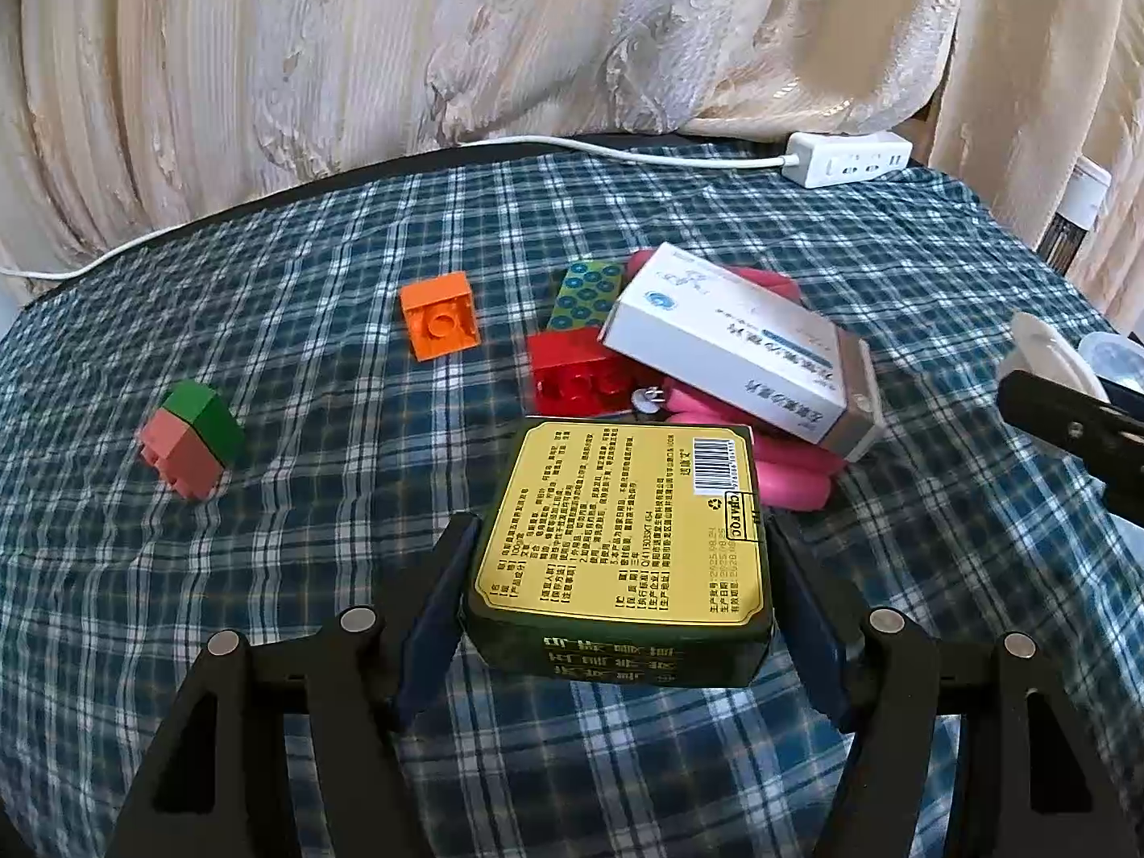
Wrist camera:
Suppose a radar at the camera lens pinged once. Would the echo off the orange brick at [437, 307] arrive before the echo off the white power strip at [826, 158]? Yes.
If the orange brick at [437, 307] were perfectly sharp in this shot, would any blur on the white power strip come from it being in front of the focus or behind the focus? Behind the focus.
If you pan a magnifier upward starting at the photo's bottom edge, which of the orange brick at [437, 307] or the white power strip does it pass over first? The orange brick.
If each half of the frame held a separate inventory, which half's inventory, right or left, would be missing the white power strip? Left.
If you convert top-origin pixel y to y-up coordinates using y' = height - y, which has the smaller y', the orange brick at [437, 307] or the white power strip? The orange brick.
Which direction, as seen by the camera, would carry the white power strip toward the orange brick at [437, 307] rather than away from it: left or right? Left.
